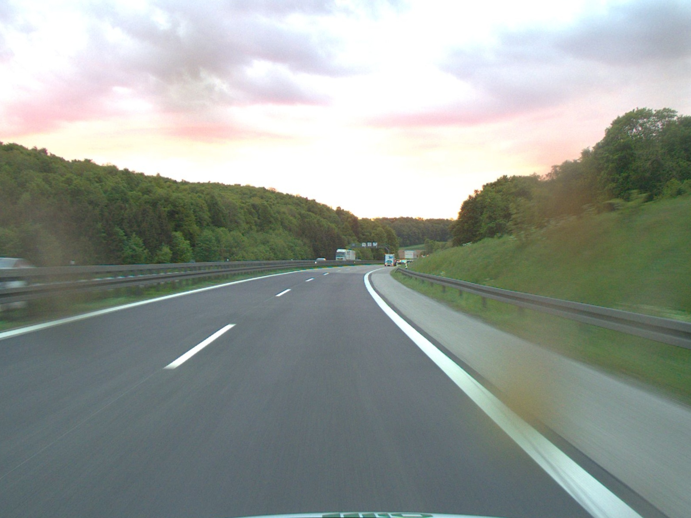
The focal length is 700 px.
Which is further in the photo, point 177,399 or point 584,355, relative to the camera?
point 584,355

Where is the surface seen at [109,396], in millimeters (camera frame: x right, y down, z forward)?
(-2590, 1435, 7622)

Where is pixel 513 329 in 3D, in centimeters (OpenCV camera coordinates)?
(359, 144, 1497)

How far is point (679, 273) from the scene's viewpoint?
1571 centimetres

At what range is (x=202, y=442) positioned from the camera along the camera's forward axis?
5.80 meters

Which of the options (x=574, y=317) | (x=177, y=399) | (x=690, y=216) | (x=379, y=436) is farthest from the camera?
(x=690, y=216)

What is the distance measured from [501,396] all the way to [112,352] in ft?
20.1

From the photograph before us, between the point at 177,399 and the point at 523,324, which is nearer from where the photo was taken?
the point at 177,399

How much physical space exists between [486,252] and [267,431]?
39.8 meters

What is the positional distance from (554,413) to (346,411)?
6.94ft

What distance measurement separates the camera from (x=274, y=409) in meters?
7.04

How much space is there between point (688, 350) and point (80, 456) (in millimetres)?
7446

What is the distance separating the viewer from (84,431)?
609 centimetres

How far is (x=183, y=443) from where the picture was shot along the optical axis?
5.76 m

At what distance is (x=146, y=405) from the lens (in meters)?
7.24

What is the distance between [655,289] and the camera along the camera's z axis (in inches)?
637

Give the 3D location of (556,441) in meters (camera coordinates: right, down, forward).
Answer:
(1.82, 1.50, 6.04)

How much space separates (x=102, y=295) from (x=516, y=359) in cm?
1601

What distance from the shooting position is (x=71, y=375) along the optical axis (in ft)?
29.4

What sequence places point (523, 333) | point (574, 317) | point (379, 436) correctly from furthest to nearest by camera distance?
point (523, 333) > point (574, 317) > point (379, 436)

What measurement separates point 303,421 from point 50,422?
231 centimetres

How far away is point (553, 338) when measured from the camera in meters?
12.7

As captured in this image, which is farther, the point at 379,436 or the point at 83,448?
the point at 379,436
